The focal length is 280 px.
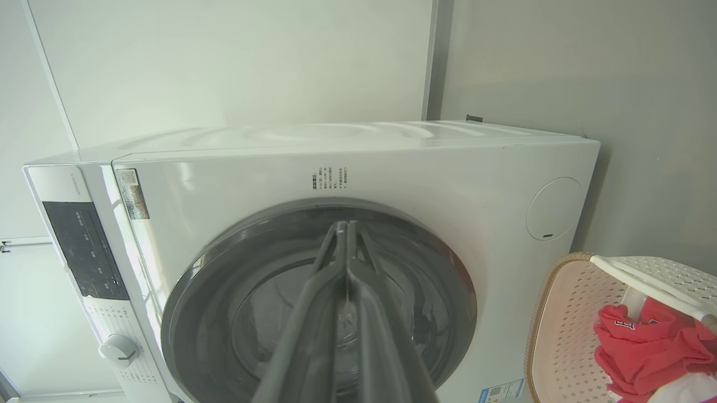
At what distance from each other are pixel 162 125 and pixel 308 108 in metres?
0.481

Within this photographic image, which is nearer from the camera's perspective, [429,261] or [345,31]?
[429,261]

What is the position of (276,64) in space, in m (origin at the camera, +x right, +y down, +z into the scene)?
(-0.264, -0.509, 0.881)

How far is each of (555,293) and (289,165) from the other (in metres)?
0.442

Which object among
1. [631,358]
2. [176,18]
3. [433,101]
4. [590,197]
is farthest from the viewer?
[433,101]

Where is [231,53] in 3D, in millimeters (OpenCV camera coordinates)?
(-396, -526, 845)

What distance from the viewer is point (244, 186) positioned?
375 millimetres

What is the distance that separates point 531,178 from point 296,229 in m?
0.373

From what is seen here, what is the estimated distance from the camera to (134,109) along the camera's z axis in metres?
0.854

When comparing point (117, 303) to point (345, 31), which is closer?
point (117, 303)

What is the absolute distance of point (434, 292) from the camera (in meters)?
0.449

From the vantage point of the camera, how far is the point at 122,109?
0.848 meters

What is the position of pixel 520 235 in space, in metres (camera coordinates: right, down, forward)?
(0.275, 0.023, 0.468)

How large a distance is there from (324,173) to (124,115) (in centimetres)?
88.9

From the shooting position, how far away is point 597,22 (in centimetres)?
44.7

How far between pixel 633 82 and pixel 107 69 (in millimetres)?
1268

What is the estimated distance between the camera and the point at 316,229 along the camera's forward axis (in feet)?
1.279

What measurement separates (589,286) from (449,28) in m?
0.955

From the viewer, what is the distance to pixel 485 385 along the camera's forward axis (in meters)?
0.604

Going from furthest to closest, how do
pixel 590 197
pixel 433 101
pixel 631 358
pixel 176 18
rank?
1. pixel 433 101
2. pixel 176 18
3. pixel 590 197
4. pixel 631 358

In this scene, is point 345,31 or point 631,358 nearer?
point 631,358

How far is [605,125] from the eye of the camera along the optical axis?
1.486 ft

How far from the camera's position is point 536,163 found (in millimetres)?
427
